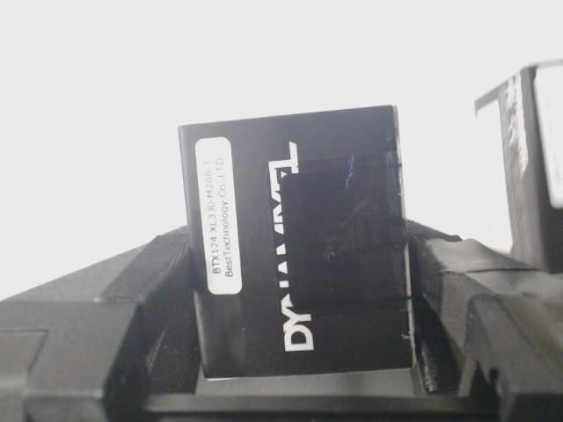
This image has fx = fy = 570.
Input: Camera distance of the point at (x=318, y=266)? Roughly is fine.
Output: 5 inches.
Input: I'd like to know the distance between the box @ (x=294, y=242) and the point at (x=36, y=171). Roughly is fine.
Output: 9 inches.
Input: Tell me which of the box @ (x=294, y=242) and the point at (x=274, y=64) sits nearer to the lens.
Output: The box @ (x=294, y=242).
